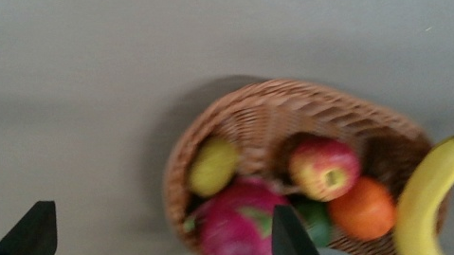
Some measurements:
Question: As the wrist camera sees it, which direction, left or right, takes the gripper away from contact with the orange fruit seen at (362, 212)?
[A] right
[B] left
Answer: B

Question: Which direction, right or left, must x grow across the image so that the banana seen at (446, 160) gets a larger x than the orange fruit seen at (362, 212)?
[A] left
[B] right
Answer: B

Question: Moving the banana seen at (446, 160) the greatest distance sideways to touch a side border, which border, right or left, would it touch?
[A] left
[B] right
Answer: A

Question: If the image is read out row by row starting from the top, is the banana seen at (446, 160) reached after the orange fruit seen at (362, 212)?
[A] no
[B] yes
Answer: A

